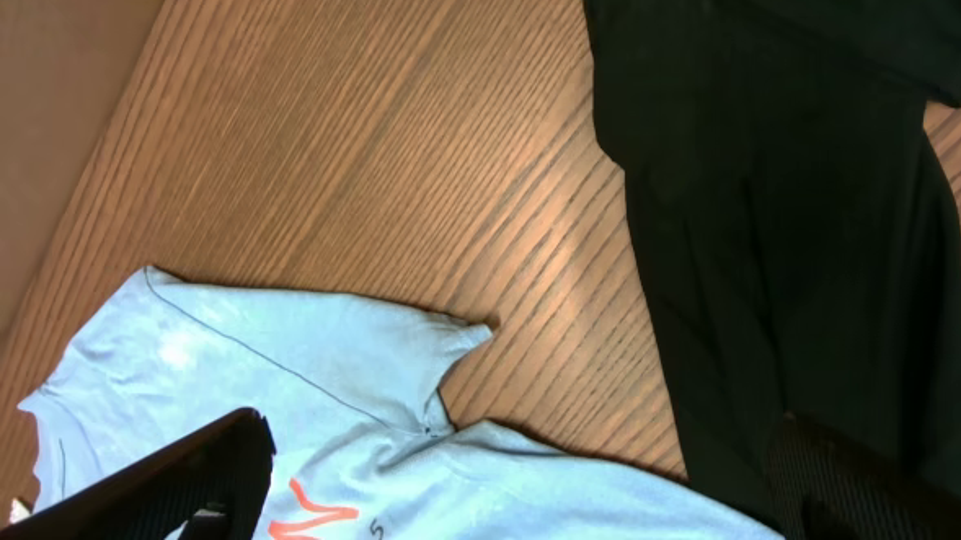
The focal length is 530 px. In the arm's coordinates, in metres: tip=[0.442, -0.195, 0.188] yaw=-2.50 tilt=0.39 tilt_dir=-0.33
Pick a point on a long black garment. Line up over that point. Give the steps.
Long black garment: at (777, 56)
Spot straight below the gripper: (601, 271)
Error right in the picture: about 0.081 m
Error up in the picture: about 0.107 m
Picture right, in the arm's axes = (cos(yaw), sin(yaw)) = (cos(-2.50), sin(-2.50)) = (-0.801, -0.598)
Picture up, in the arm's axes = (-sin(yaw), cos(yaw)) = (0.598, -0.801)
Move = error right * picture right + error up * picture up = 0.081 * (-0.801, -0.598) + 0.107 * (0.598, -0.801) = (-0.001, -0.134) m
New position = tip + move = (0.442, -0.195) + (-0.001, -0.134) = (0.441, -0.329) m
Length of the move = sqrt((-0.001)^2 + (-0.134)^2) = 0.134 m
Already lined up (within 0.02 m)? 0.134 >= 0.02, so no
